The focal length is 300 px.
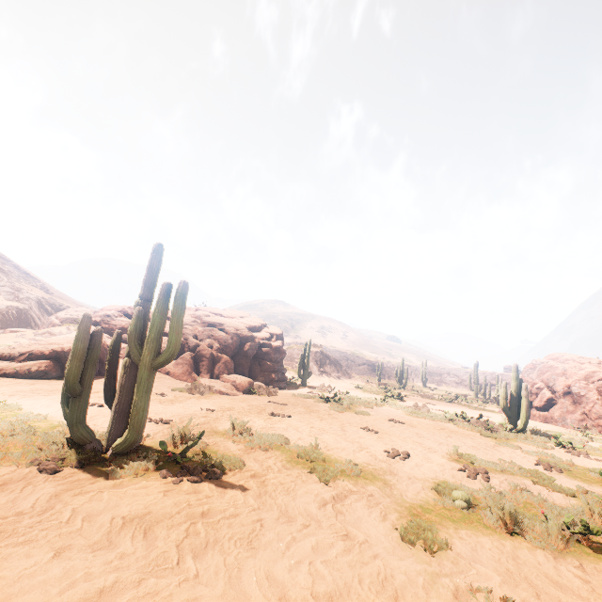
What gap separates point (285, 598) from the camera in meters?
2.58

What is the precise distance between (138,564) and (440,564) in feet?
10.3

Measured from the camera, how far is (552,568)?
3539mm

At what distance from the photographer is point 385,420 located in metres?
11.8

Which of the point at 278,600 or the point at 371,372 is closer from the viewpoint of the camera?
the point at 278,600

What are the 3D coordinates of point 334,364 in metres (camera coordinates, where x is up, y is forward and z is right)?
(-7.67, 36.34, 4.03)

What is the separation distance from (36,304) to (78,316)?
859 centimetres

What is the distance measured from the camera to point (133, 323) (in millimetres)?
5375

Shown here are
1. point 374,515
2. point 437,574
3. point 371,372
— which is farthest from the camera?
point 371,372

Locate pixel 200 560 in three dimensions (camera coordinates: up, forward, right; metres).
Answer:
(-2.50, 2.91, -0.97)

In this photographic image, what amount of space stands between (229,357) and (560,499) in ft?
45.5

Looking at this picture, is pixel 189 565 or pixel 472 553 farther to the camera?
pixel 472 553

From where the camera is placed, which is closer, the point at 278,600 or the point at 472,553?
the point at 278,600

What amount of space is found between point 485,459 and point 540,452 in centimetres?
312

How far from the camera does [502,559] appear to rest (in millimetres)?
3561

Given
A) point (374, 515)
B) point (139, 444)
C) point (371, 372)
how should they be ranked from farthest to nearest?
point (371, 372) > point (139, 444) > point (374, 515)

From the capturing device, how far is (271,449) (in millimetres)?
6547

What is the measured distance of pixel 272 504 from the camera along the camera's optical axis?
4.14 m

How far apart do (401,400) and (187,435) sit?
58.2 feet

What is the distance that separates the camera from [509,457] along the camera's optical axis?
8.60 metres

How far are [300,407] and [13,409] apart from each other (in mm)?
8731

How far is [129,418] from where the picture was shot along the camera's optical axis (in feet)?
17.8

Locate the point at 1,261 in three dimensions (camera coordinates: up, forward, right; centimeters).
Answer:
(675, 5206, -5182)
